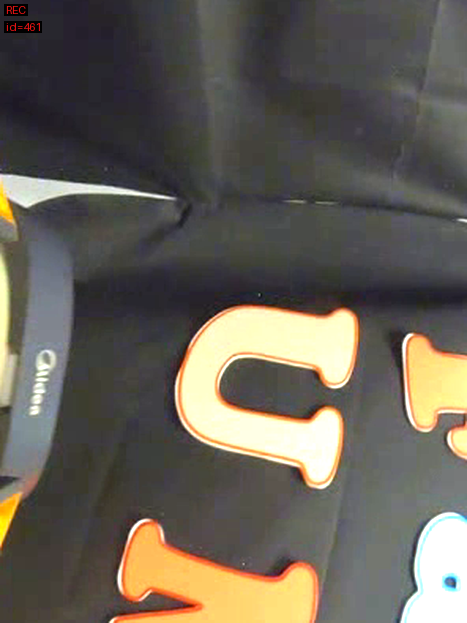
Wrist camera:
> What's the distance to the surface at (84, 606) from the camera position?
22.8 in
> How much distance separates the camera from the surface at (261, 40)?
27.6 in
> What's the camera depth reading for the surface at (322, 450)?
28.8 in
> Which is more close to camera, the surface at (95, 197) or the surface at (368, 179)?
the surface at (368, 179)
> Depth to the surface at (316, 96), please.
31.1 in
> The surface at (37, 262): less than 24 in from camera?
yes
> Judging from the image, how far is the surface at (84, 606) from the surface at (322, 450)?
18.1 in
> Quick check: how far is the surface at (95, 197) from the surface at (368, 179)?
26.7 in
